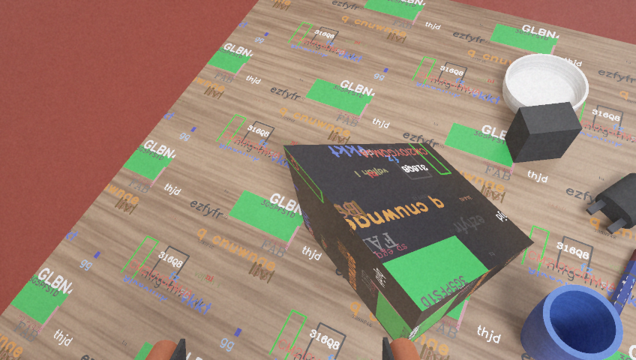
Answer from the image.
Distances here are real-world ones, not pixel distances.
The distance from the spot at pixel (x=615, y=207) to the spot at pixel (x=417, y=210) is 7.8 in.
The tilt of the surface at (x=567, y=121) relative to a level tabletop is 0 degrees.
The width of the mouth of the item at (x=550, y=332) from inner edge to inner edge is 1.6 in.
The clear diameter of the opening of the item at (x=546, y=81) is 3.0 in.
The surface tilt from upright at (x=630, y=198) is 90 degrees.
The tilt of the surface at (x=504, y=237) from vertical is 48 degrees.
